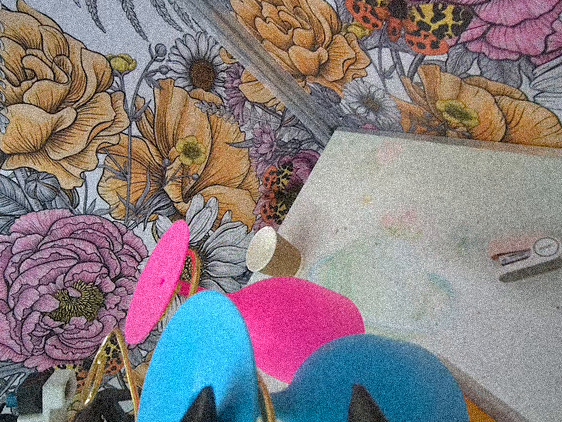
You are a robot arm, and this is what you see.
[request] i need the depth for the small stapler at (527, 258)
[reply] ~32.6 cm
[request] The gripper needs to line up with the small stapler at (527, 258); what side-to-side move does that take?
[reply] 26.6 cm right
